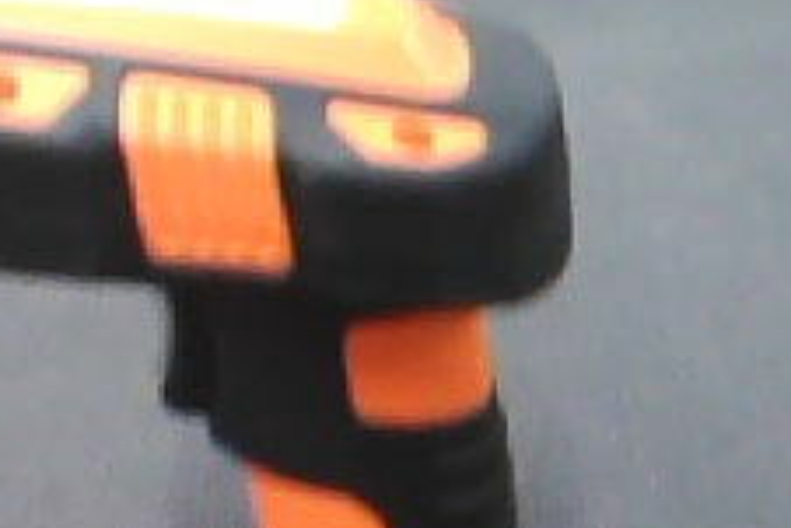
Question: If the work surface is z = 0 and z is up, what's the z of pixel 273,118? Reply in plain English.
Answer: Pixel 273,118 is 16.5 centimeters above the work surface.

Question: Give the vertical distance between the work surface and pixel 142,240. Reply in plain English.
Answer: Measured up from the work surface, pixel 142,240 is at 15.2 centimeters.

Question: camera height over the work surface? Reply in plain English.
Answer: The camera is 26.7 centimeters above the work surface.

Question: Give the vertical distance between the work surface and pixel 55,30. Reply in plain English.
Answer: Pixel 55,30 is 17.8 centimeters above the work surface.

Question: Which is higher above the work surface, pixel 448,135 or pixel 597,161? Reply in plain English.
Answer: Of pixel 448,135 and pixel 597,161, pixel 448,135 is higher.

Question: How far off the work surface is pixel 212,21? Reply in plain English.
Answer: Relative to the work surface, the height of pixel 212,21 is 17.4 centimeters.

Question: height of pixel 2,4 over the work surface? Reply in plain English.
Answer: Pixel 2,4 is 18.2 centimeters above the work surface.

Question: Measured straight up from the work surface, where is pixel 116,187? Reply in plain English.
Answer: Measured up from the work surface, pixel 116,187 is at 16.1 centimeters.

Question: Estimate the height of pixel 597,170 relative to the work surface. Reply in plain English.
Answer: Measured up from the work surface, pixel 597,170 is at 0.0 centimeters.

